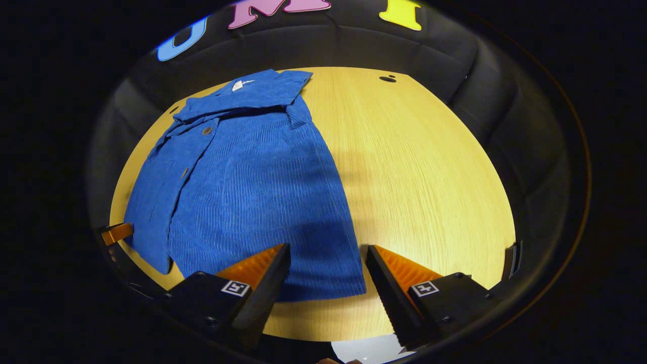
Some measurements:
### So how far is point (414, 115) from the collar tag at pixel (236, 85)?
0.538 m

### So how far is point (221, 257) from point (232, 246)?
0.018 m

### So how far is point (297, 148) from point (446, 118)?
0.351 m

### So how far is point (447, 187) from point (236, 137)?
0.321 m

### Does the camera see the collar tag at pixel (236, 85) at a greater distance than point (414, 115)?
yes

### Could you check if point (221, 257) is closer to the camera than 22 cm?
yes

